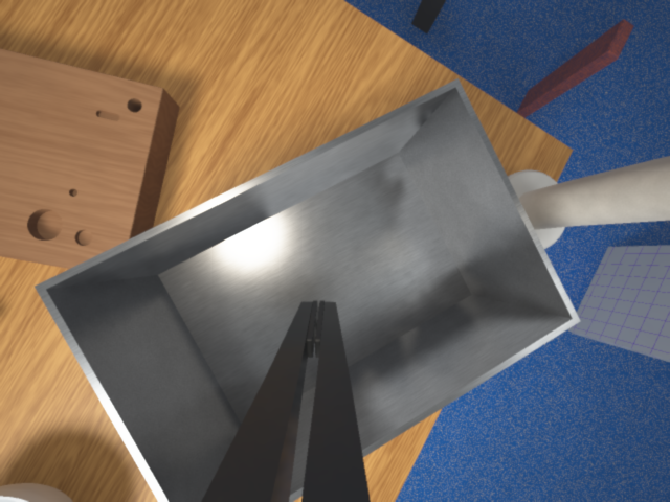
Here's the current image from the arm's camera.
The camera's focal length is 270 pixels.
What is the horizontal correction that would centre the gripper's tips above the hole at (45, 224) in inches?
approx. 9 inches
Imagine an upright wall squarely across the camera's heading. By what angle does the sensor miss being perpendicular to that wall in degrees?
approx. 6°
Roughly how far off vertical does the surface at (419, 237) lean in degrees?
approx. 90°
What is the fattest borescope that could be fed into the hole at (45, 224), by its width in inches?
approx. 1 inch
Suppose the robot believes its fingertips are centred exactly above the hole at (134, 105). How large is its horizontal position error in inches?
approx. 9 inches
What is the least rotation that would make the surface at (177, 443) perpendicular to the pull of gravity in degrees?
approx. 90°
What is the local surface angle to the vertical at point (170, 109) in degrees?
approx. 0°
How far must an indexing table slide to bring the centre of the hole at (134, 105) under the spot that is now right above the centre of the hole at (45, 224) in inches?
approx. 5 inches
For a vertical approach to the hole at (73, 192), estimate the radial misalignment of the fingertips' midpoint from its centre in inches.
approx. 9 inches
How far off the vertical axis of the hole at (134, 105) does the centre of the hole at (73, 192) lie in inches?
approx. 4 inches
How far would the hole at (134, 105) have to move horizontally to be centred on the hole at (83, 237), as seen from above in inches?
approx. 5 inches
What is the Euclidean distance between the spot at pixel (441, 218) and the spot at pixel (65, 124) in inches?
approx. 14 inches
